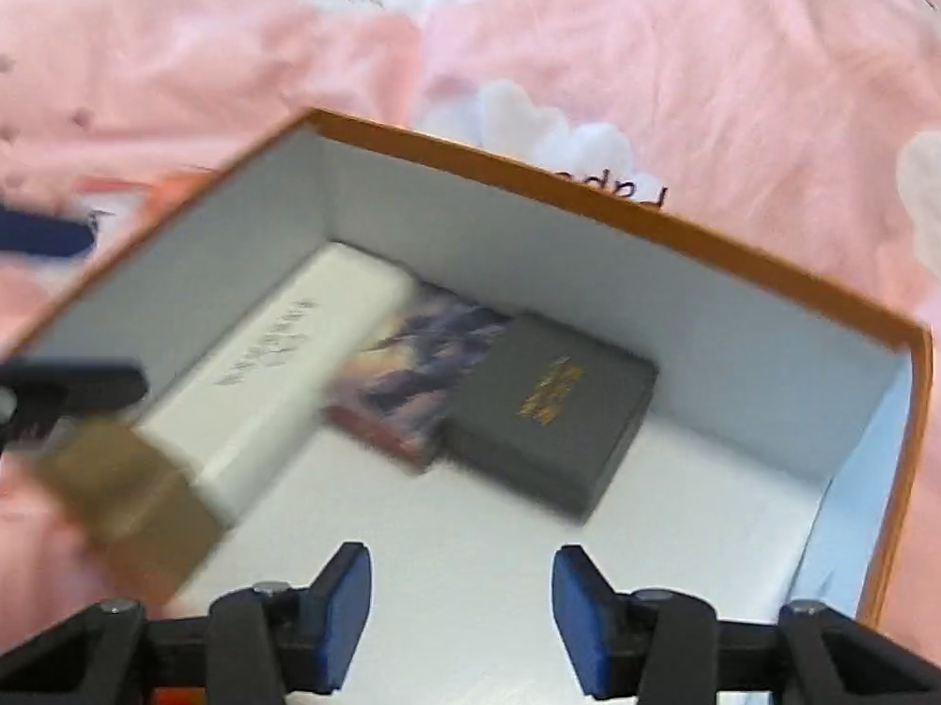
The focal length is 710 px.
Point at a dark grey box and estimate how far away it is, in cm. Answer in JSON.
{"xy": [546, 416], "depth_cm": 30.5}
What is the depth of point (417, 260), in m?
0.363
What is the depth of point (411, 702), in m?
0.265
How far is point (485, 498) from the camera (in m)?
0.318
